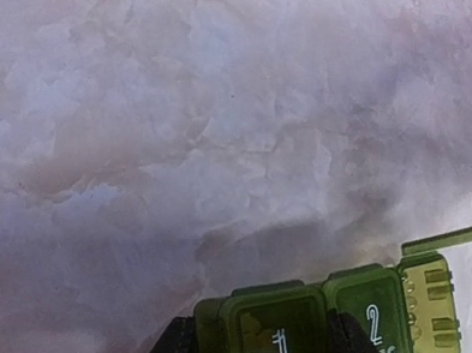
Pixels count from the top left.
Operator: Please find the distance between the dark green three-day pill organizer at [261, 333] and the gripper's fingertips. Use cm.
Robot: 0.8cm
